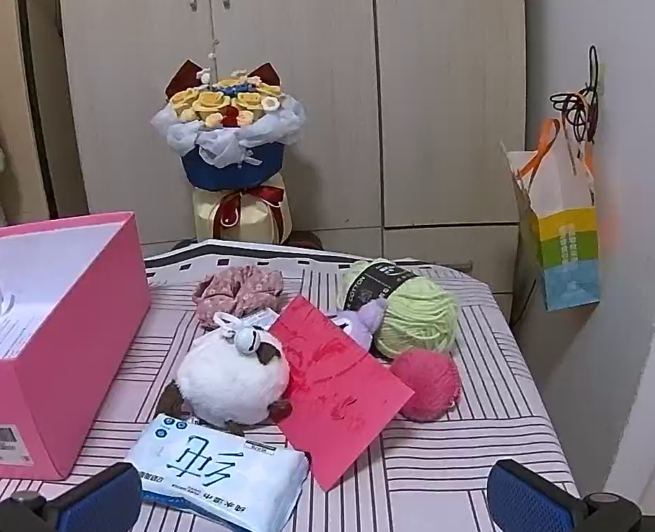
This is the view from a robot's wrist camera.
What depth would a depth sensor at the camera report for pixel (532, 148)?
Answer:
That's 121 cm.
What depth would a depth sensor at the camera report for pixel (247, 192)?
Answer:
That's 104 cm.
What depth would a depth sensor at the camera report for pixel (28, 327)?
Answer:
That's 56 cm.
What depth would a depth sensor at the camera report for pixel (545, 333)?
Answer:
That's 117 cm.
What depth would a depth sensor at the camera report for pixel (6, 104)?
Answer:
That's 122 cm.
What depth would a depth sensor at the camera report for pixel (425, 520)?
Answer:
That's 31 cm.
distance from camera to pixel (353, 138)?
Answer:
Roughly 122 cm from the viewpoint.
